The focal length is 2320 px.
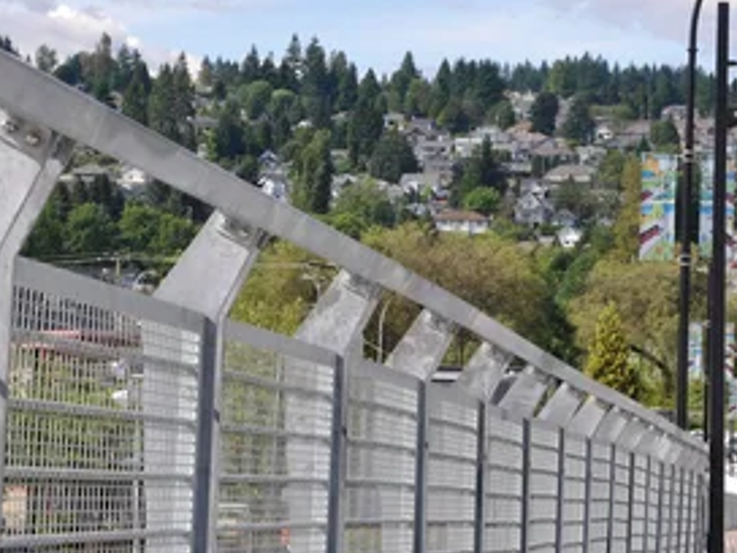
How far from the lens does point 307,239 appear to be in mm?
7338

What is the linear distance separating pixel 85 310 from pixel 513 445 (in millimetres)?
7100

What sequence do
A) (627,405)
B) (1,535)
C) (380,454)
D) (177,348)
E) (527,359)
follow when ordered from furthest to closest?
(627,405), (527,359), (380,454), (177,348), (1,535)

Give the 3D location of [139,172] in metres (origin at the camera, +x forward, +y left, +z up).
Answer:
(5.81, 0.58, 0.26)

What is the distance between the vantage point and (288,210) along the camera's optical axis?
6865mm

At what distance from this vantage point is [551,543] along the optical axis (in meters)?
14.2

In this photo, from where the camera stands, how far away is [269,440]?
7.72m

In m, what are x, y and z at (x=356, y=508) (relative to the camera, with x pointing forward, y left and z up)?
(9.07, 0.05, -0.90)

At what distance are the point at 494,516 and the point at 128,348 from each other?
622 centimetres

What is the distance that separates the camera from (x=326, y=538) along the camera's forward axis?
27.7 ft

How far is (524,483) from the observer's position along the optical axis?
1276 cm

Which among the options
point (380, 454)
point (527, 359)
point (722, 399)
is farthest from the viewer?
point (722, 399)

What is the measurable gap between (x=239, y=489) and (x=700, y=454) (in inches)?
984

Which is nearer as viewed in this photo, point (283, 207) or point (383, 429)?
point (283, 207)

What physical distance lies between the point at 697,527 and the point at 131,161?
27754 mm

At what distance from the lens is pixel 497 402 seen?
39.7ft

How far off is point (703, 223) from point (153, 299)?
3005 centimetres

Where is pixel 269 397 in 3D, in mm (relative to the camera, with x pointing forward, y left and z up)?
(7687, 328, -400)

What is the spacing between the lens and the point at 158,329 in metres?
6.35

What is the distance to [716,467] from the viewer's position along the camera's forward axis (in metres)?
30.7

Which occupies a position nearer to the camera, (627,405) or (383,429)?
(383,429)

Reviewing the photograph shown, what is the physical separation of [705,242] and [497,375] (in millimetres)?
30126

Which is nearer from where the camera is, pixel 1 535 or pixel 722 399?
pixel 1 535
